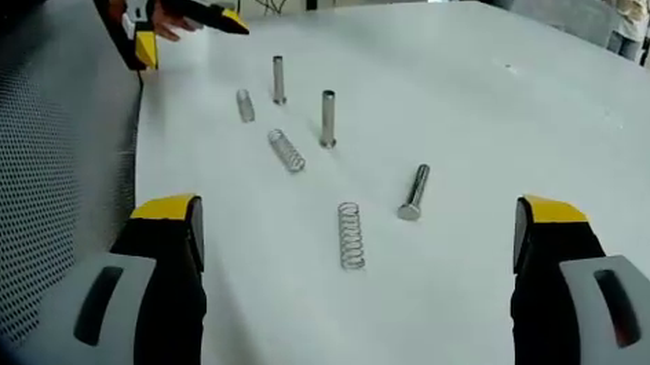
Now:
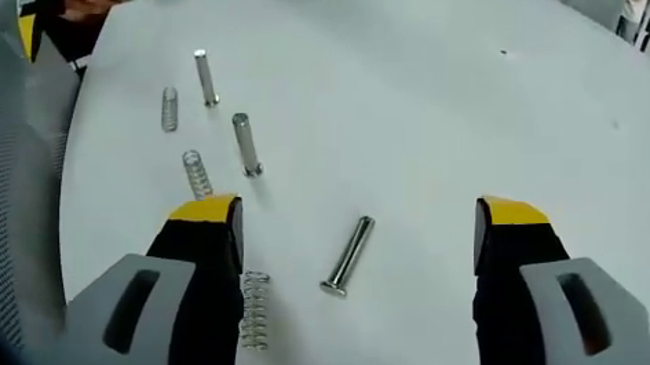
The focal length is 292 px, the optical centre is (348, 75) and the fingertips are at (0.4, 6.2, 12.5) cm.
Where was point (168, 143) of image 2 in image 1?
[250, 129]
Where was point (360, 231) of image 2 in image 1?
[421, 173]
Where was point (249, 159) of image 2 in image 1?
[329, 131]
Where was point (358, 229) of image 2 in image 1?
[420, 172]
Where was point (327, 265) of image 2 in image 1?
[402, 194]
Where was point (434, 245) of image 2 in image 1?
[477, 194]
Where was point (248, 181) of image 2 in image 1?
[325, 151]
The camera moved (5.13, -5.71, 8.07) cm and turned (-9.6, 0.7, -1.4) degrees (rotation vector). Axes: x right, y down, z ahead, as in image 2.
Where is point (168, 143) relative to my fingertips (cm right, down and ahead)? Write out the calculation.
Match in image 1: (250, 129)
Lens distortion: too large to triangulate
Estimated depth ≈ 22.3 cm
Right of the camera ≈ -16.3 cm
Down from the camera ≈ 6.2 cm
Offset = (right, down, depth) − fingertips = (-16.3, 6.2, 22.3) − (0.4, 6.2, 12.5) = (-16.7, 0.0, 9.8) cm
Between the fingers? no
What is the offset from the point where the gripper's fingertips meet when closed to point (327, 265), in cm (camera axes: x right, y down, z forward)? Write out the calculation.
Match in image 1: (402, 194)
Lens distortion: too large to triangulate
Estimated depth ≈ 15.8 cm
Right of the camera ≈ -1.4 cm
Down from the camera ≈ 12.1 cm
Offset = (right, down, depth) − fingertips = (-1.4, 12.1, 15.8) − (0.4, 6.2, 12.5) = (-1.8, 5.9, 3.3) cm
Between the fingers? no
